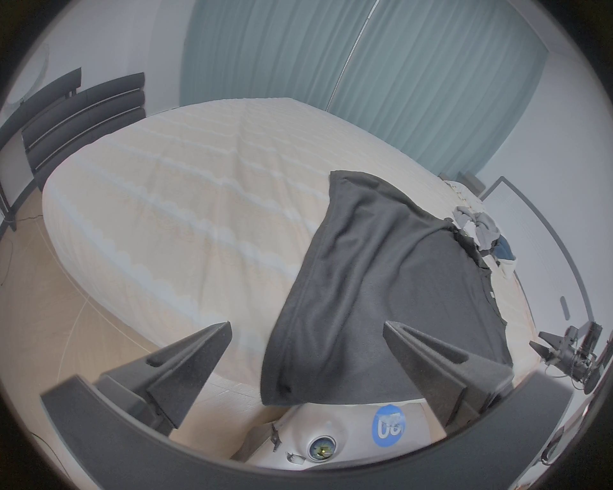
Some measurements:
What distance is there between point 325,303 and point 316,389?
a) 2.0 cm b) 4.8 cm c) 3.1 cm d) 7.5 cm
d) 7.5 cm
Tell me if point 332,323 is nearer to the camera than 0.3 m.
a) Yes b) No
a) Yes
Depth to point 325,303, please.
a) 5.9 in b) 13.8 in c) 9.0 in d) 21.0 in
a) 5.9 in
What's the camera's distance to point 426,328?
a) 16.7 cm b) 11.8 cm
a) 16.7 cm
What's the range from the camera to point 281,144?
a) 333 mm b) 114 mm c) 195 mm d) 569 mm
a) 333 mm
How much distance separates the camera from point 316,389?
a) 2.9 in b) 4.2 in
b) 4.2 in
